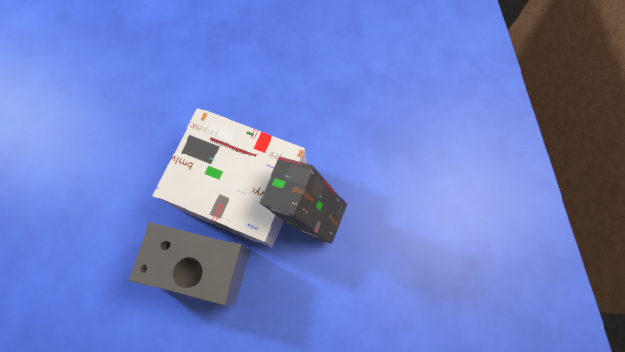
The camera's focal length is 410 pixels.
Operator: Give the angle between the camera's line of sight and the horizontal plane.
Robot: roughly 74°
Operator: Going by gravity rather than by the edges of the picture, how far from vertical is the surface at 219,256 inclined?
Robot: roughly 90°
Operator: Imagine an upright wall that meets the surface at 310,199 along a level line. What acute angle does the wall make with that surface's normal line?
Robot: roughly 69°
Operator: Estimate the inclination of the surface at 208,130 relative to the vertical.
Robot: roughly 90°
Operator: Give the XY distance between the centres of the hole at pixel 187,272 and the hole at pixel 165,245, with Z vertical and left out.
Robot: roughly 0.03 m
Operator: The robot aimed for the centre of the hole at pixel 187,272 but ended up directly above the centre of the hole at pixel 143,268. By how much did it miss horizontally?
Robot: roughly 0.04 m
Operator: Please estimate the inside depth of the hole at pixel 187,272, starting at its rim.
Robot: roughly 0.03 m
